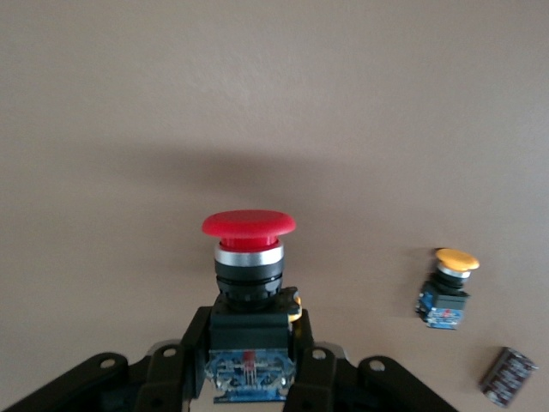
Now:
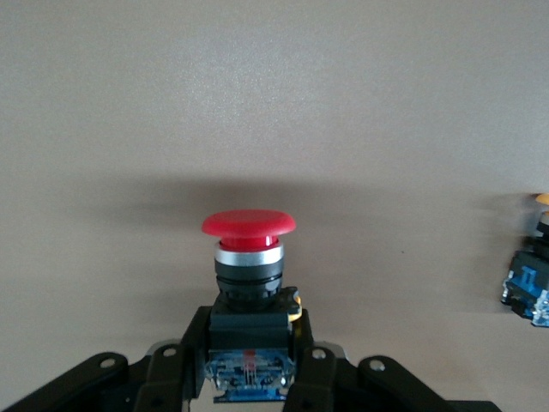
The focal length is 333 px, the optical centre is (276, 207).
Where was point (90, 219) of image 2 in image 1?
[167, 255]
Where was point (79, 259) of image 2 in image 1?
[158, 278]
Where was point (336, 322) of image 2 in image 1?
[313, 320]
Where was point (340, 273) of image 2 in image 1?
[317, 291]
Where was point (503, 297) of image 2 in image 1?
[416, 308]
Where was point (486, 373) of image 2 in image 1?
[404, 353]
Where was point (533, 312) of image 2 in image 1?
[428, 319]
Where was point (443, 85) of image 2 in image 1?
[384, 184]
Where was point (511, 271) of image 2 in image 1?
[421, 293]
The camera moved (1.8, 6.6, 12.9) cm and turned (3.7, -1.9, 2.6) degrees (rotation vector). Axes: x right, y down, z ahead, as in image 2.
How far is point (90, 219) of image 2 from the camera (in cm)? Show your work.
Same point in image 1: (167, 255)
Lens distortion: small
With the camera's turn undone = (167, 255) rotated by (-3.7, 1.9, -2.6) degrees = (181, 281)
Parallax in x = 181 − 90 = 91 px
Pixels from centre = 181 − 276 = -95 px
Depth = (focal length × move right − pixels from centre × move ahead) ÷ parallax = (333 × 1.8 − (-95) × 12.9) ÷ 91 = (599.4 − (-1225.5)) ÷ 91 = 1824.9 ÷ 91 = 20.1 cm
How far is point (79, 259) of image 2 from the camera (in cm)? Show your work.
Same point in image 1: (158, 278)
Lens distortion: small
With the camera's turn undone = (158, 278) rotated by (-3.7, 1.9, -2.6) degrees = (172, 305)
Parallax in x = 172 − 79 = 93 px
Pixels from centre = 172 − 276 = -104 px
Depth = (focal length × move right − pixels from centre × move ahead) ÷ parallax = (333 × 1.8 − (-104) × 12.9) ÷ 93 = (599.4 − (-1341.6)) ÷ 93 = 1941 ÷ 93 = 20.9 cm
